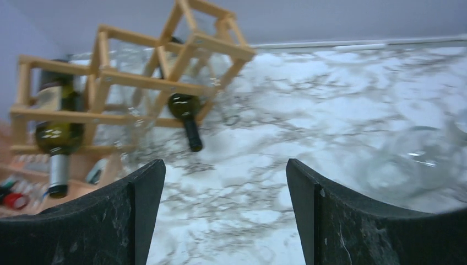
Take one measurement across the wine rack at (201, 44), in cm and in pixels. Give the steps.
True size ≈ 17.5 cm
Opposite edges: (104, 25), (139, 119)
Size in the image = √((139 - 104)² + (119 - 25)²) = 100 px
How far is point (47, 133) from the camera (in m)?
0.41
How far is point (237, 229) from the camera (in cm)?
45.2
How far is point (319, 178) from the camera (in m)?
0.11
